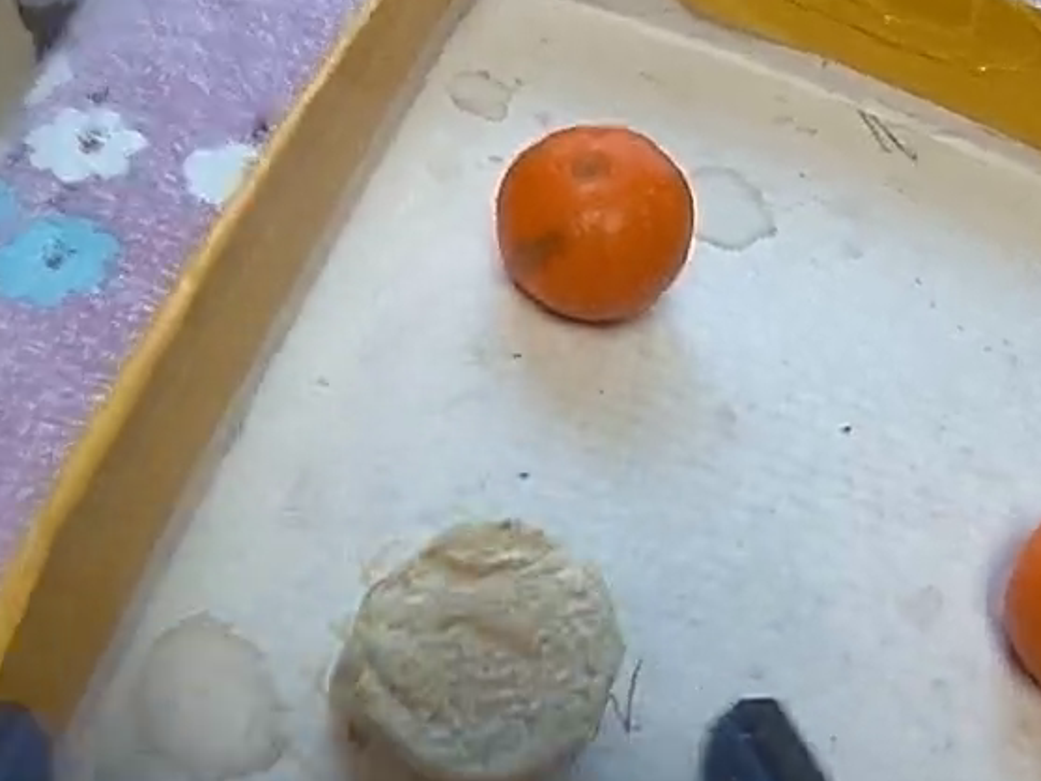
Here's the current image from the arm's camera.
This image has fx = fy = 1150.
The pale round slice located at (477, 666) is roughly 3 centimeters across.
Out of the small orange fruit located at (591, 212) and the pale round slice located at (477, 666), the one further from the camera is the small orange fruit.
The physical width of the small orange fruit located at (591, 212) comes out to 3 centimeters.
